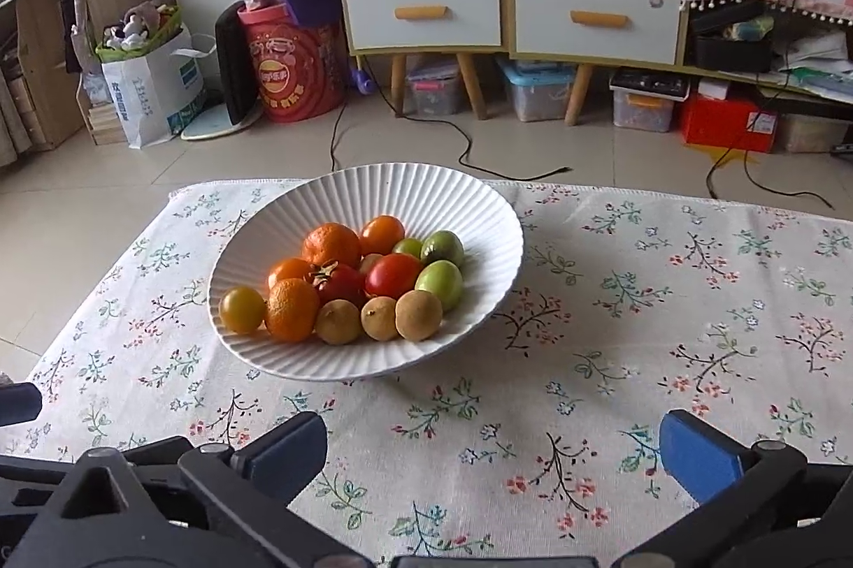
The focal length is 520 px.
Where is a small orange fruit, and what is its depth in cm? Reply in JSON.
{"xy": [293, 300], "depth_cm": 27.2}
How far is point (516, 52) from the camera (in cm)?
107.0
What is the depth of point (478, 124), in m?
1.223
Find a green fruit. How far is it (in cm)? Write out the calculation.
Location: (440, 278)
Endpoints: (425, 268), (460, 298)
Size in the image = sqrt((460 - 425)**2 + (298 - 268)**2) = 46 px
True size ~ 2.6 cm
Distance = focal length * true size / size in the image = 520 * 2.6 / 46 = 29.4 cm
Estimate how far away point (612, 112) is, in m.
1.245
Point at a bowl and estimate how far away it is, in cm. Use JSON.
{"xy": [428, 199], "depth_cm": 37.9}
